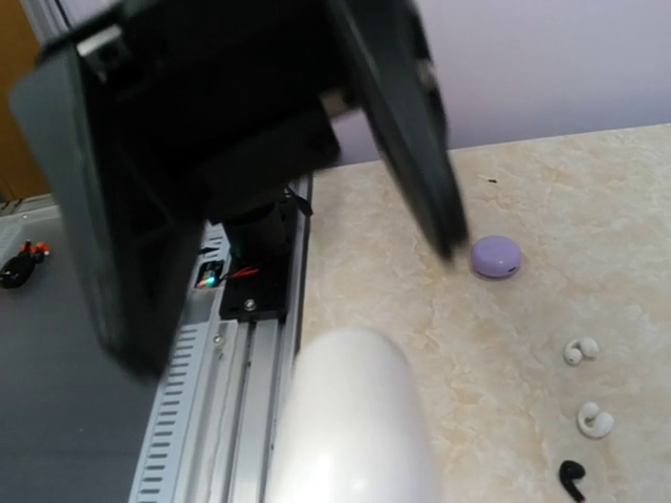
**Question:** How far back from the lens is the spot at pixel [399, 160], in millimeters?
**Answer:** 89

**Question:** Tell me the distance from the viewpoint to the spot at pixel [497, 480]. Give it in millimeters.
**Answer:** 354

**Question:** Guess how far the spot at pixel [601, 133] is from the lens. Give it in millimeters.
**Answer:** 668

**Question:** what is distance of the spot at pixel [122, 257] to the camera
Give it in millimeters.
**Answer:** 95

**Question:** The spot at pixel [655, 231] — depth, in millimeters?
**Answer:** 508

